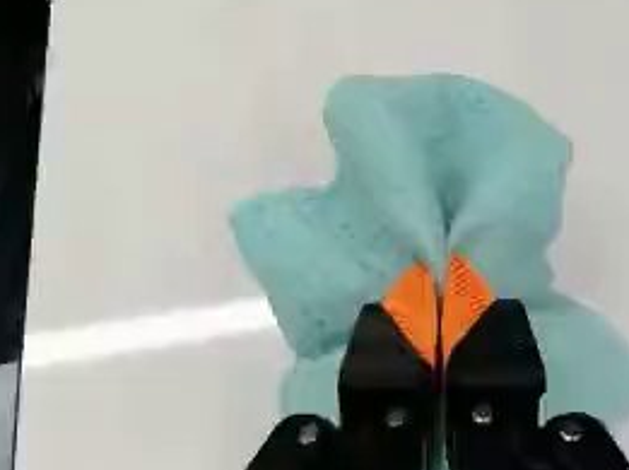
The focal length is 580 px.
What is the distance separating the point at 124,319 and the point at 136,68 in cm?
16.8

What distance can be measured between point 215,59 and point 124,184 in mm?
102

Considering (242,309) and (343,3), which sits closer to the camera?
(242,309)

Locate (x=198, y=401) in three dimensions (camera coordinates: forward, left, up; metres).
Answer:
(0.336, 0.059, -0.087)

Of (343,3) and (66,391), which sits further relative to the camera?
(343,3)

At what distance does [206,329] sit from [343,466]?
0.229 m

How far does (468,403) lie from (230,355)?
8.87 inches

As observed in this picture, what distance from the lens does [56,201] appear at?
389 millimetres

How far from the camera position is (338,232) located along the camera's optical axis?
0.688 ft

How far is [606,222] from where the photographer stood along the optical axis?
0.319 m

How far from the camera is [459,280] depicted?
0.529ft

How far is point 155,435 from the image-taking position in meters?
0.336

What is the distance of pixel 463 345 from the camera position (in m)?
0.142

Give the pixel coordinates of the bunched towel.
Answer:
(461, 155)

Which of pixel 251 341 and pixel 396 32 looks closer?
pixel 251 341

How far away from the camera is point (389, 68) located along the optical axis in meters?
0.378

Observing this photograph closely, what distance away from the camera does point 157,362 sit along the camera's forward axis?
347 mm

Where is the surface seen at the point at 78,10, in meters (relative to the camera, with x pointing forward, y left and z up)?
(0.436, 0.164, 0.160)
